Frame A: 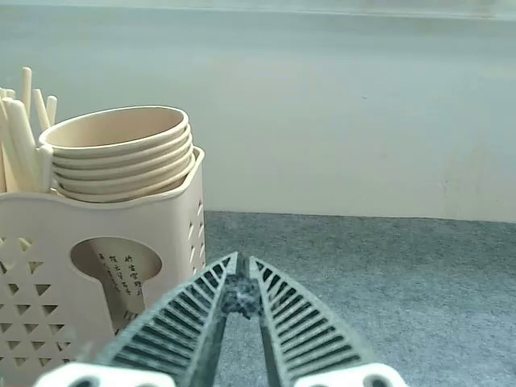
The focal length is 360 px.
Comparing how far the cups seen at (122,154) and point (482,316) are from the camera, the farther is point (482,316).
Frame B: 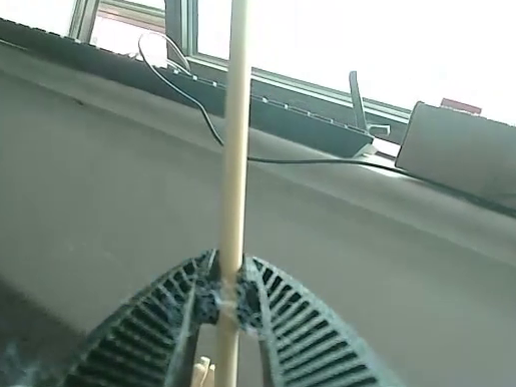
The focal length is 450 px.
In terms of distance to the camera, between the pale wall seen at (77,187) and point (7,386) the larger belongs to the pale wall seen at (77,187).
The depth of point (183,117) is 0.384m.
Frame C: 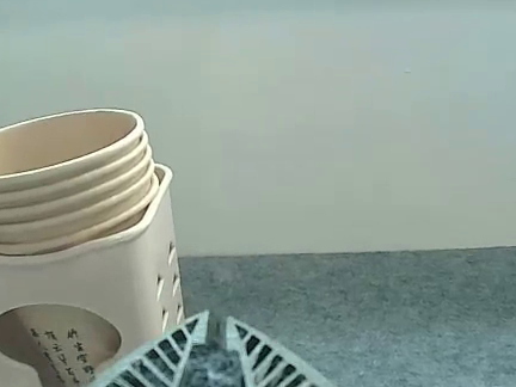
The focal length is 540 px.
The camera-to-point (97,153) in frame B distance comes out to 0.477m.
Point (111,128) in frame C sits 0.224m from the camera.
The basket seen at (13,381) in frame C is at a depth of 0.204m.
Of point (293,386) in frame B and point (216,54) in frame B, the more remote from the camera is point (216,54) in frame B.
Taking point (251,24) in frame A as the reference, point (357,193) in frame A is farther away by 0.084m.
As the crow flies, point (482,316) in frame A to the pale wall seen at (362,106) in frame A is 0.245m.
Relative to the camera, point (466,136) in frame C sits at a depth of 0.437m.
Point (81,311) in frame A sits 0.213m from the camera.
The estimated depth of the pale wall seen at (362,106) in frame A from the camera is 0.421m.
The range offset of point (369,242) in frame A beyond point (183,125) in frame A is 0.238m.
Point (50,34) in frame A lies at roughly 0.405m from the camera.
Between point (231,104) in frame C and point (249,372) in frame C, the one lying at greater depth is point (231,104) in frame C.
